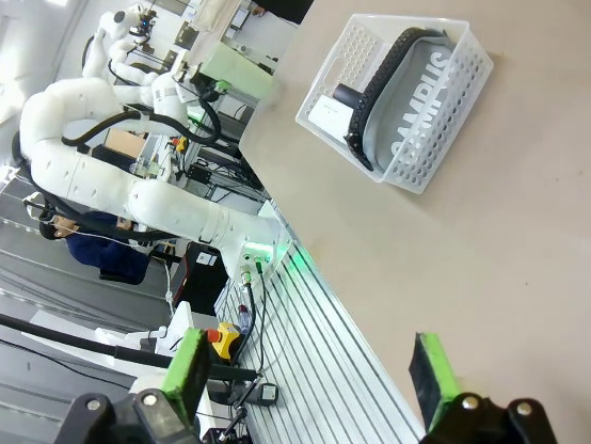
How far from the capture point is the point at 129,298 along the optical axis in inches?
131.74

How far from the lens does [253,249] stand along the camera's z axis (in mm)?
959

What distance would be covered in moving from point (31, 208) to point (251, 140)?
1.594 meters

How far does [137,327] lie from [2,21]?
2.824 meters

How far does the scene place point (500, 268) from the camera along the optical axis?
0.340m

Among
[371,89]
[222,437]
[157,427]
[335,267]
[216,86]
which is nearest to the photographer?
[157,427]

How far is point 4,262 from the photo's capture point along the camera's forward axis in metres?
2.713

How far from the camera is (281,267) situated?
0.950 meters

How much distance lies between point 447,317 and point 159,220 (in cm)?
65.5

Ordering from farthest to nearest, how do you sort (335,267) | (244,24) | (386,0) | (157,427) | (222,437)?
(244,24), (222,437), (386,0), (335,267), (157,427)

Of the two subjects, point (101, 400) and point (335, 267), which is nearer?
point (101, 400)

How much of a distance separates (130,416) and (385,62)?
0.431 m

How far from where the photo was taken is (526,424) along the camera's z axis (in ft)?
0.259

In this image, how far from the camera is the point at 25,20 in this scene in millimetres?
2391

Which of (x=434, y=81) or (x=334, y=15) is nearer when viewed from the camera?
(x=434, y=81)

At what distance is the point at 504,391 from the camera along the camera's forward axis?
29.4 cm

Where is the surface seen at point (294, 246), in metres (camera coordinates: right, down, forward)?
(-0.001, 0.058, 0.932)

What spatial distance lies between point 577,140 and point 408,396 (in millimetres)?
317

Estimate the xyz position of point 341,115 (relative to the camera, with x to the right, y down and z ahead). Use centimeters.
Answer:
(6.6, -15.0, 53.1)

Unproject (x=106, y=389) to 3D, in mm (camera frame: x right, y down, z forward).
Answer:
(-1471, 1306, 2579)

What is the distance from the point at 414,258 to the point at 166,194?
1.922 ft

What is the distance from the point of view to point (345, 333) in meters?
0.699
